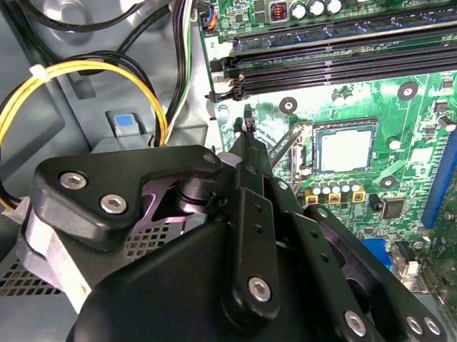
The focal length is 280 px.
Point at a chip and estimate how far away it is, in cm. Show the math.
Location: (393, 208)
Opposite edges: (383, 209), (402, 209)
Size in pixels = 402 − 383 = 19 px
Real size ≈ 1.6 cm
Depth = focal length × real size / size in pixels = 280 × 1.6 / 19 = 23.6 cm
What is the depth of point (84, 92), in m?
0.202
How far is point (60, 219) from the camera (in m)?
0.068
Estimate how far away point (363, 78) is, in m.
0.170
